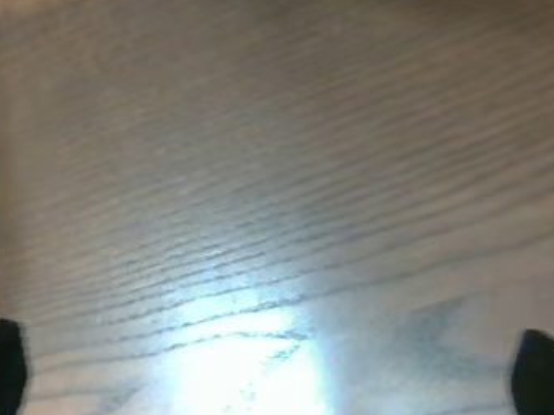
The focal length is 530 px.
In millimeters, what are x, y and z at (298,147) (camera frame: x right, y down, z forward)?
(10, -27, 232)

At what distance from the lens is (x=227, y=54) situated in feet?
0.740

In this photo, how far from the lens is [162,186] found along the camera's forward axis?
24.0 centimetres

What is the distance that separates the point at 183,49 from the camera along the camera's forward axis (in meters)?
0.226

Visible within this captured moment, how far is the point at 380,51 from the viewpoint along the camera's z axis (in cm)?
22.1

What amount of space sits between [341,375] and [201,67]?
156 mm

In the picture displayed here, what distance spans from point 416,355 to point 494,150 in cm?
10.0

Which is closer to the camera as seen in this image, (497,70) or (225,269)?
(497,70)

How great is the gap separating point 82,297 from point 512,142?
20.9 centimetres

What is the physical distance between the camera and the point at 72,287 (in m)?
0.255

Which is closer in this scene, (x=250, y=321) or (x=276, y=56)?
(x=276, y=56)

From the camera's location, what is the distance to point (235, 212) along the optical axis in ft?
0.789

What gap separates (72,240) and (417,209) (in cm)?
16.0

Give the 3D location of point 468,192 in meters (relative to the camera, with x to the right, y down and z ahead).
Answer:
(0.083, -0.007, 0.231)

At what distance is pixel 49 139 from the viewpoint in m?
0.239

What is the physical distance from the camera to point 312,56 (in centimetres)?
22.3

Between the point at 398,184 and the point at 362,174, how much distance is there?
1.6 cm

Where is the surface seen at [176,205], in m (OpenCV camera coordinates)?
(-0.046, -0.001, 0.242)

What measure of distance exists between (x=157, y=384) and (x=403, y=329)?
12.2cm

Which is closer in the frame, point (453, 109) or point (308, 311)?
point (453, 109)

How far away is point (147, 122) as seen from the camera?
9.23 inches
